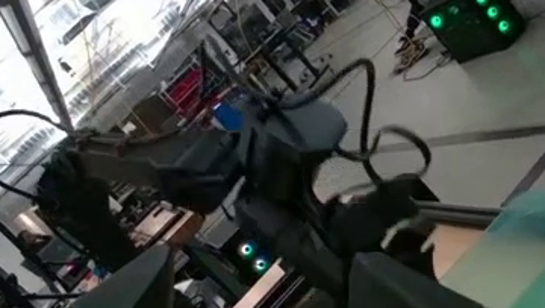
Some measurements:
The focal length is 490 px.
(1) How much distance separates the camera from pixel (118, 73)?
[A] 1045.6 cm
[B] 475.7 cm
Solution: B
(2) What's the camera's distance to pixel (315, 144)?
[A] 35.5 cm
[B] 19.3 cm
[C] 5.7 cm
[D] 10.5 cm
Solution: A
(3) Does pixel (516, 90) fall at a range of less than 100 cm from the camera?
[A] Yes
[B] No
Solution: B
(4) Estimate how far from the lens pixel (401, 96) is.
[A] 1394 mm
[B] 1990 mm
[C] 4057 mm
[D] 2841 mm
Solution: C
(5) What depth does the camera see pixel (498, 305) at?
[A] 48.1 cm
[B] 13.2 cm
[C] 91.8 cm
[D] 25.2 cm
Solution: A
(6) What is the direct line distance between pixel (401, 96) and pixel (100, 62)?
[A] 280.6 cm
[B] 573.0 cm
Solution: A
